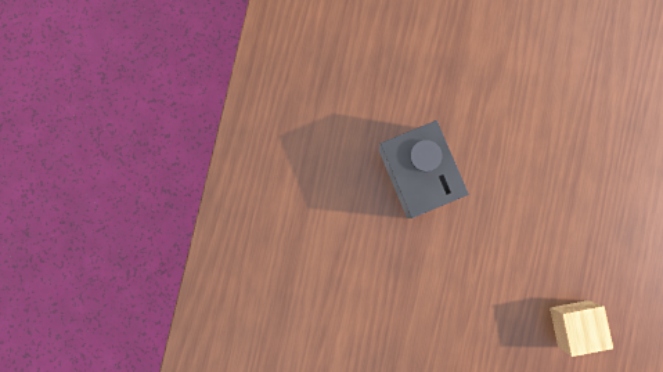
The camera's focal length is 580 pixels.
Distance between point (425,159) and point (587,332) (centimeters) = 25.6
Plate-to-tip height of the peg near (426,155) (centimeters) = 0.9
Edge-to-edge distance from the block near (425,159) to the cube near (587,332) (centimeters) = 16.4
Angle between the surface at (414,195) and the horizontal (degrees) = 0
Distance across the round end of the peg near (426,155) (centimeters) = 3.3
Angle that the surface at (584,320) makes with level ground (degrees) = 0
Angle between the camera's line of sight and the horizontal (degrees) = 85
